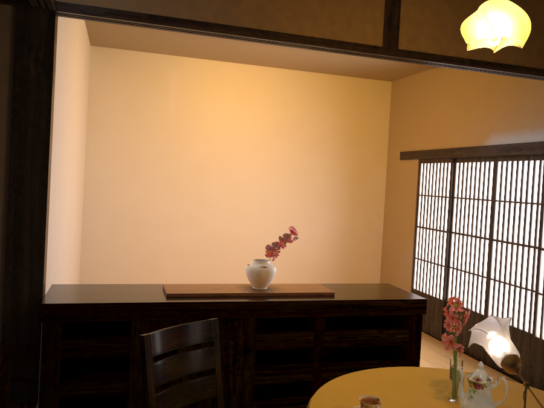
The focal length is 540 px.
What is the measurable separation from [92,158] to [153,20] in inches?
143

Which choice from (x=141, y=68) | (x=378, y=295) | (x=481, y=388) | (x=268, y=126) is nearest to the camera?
(x=481, y=388)

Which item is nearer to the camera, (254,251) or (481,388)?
(481,388)

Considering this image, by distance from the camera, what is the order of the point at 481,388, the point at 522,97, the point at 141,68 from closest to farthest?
the point at 481,388 < the point at 522,97 < the point at 141,68

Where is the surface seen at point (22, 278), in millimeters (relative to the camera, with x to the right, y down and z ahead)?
(-1263, 376, 2745)

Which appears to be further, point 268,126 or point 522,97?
point 268,126

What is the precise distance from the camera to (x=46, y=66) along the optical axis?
272cm

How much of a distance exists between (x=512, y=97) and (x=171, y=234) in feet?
13.1

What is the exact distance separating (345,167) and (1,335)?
5002 millimetres

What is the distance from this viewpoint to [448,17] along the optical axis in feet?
10.9

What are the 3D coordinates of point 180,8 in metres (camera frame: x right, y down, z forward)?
(-0.50, -1.06, 2.89)

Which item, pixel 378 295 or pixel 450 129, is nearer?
pixel 378 295

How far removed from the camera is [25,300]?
9.03ft

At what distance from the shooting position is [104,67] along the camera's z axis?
20.1ft

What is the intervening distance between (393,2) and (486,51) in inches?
28.4

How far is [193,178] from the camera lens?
6485 millimetres

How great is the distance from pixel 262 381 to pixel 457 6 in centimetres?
258

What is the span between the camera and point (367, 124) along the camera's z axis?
7.07m

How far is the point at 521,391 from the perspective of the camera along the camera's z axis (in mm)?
2575

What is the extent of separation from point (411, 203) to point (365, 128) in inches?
48.3

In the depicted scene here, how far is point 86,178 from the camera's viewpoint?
616 cm

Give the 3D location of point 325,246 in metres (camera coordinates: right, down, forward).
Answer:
(0.70, 0.56, 7.00)

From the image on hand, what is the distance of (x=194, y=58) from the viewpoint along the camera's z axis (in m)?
6.41
